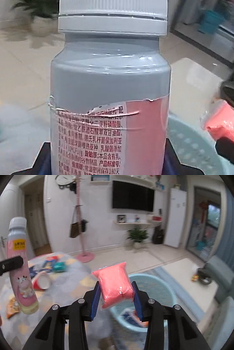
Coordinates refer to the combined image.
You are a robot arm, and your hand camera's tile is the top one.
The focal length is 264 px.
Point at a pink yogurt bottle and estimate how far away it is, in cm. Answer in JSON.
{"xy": [110, 141], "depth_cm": 8.5}
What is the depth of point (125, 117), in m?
0.09
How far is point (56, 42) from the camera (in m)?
2.08
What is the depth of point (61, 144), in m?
0.09
